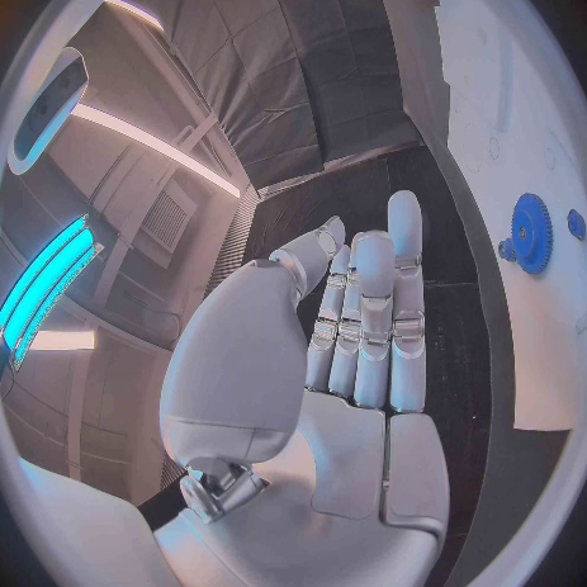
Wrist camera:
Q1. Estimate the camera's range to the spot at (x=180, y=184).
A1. 1451 mm.

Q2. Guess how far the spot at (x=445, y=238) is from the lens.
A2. 569 mm.

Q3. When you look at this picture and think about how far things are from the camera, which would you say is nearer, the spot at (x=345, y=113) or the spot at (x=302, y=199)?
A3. The spot at (x=345, y=113).

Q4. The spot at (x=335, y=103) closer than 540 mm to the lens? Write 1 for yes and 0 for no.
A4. 0

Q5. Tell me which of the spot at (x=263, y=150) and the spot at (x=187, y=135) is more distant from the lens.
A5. The spot at (x=187, y=135).

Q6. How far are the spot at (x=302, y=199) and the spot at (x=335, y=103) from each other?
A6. 526 mm.

